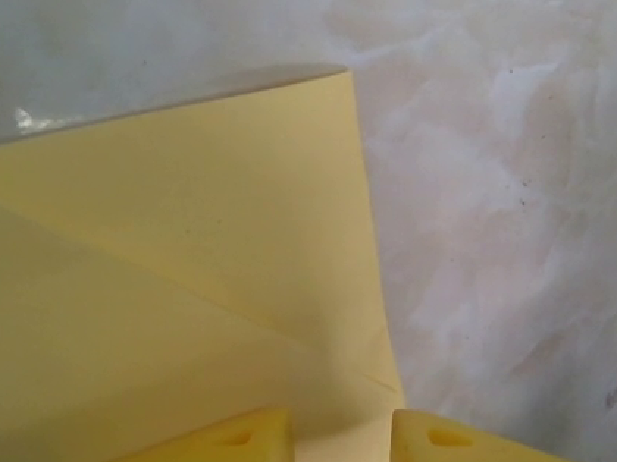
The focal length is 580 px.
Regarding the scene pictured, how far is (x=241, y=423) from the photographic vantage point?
0.276ft

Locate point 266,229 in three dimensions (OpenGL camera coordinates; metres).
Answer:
(-0.006, 0.000, -0.083)

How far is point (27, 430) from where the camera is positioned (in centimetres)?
7.0

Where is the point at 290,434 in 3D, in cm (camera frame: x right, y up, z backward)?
(-0.3, -3.2, -9.1)

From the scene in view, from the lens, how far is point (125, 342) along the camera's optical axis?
7.4 cm

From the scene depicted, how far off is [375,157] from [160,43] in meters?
0.039

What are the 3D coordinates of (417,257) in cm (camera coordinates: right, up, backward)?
(2.0, -0.5, -10.6)

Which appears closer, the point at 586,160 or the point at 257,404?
the point at 257,404

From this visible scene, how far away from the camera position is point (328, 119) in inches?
3.43

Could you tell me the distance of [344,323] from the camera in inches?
3.76

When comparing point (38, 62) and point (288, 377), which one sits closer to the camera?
point (38, 62)

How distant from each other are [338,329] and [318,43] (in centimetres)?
4.5

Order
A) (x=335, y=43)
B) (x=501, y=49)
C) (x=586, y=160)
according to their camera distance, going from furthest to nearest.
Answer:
(x=586, y=160) → (x=501, y=49) → (x=335, y=43)

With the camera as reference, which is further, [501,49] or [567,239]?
[567,239]

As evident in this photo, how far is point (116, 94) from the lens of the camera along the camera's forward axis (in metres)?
0.070

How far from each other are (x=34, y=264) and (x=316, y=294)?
0.133 feet

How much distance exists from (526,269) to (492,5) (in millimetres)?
57

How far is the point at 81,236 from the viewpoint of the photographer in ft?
0.227

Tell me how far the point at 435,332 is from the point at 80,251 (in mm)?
70

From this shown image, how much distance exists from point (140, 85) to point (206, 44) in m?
0.010

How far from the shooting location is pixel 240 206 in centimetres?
8.0

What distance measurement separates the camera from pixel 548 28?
0.377 ft

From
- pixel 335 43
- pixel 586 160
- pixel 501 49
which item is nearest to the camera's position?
pixel 335 43
